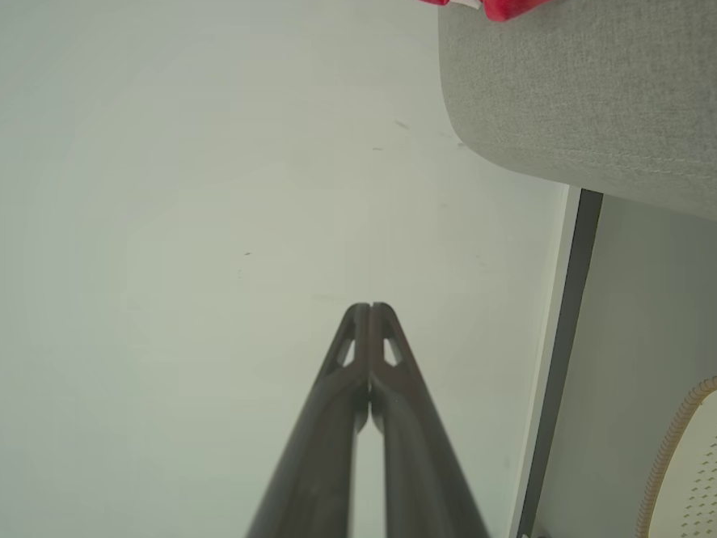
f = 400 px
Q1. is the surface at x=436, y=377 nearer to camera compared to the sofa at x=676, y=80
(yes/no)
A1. No

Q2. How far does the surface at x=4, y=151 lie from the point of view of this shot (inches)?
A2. About 22.0 in

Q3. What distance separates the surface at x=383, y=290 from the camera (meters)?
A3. About 0.662 m

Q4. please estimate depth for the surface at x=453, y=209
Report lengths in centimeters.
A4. About 62.4 cm

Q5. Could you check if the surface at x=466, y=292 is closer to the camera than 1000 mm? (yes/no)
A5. Yes

